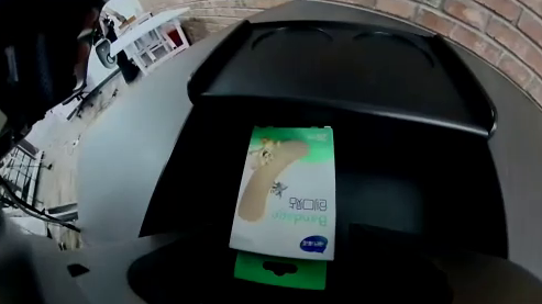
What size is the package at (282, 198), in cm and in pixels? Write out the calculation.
Real size ≈ 7.4 cm
Opposite edges: (282, 128), (282, 256)
Size in the image = 256 - 128 = 128 px
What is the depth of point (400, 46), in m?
0.133
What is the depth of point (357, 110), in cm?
9.8
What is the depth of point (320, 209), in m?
0.081
